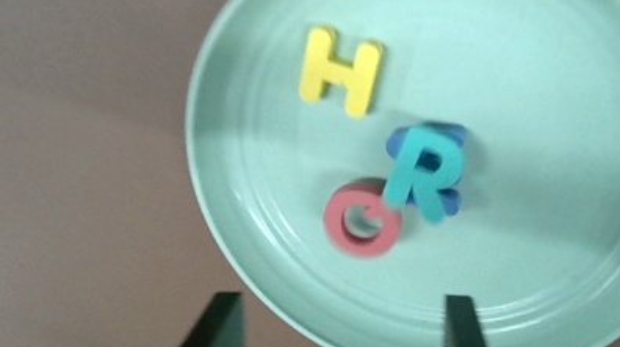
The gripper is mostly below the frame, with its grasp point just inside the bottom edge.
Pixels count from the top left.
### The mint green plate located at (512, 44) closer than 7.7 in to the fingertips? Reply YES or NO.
YES

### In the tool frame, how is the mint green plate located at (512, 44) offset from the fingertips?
2.3 in right, 3.3 in up, 2.8 in forward

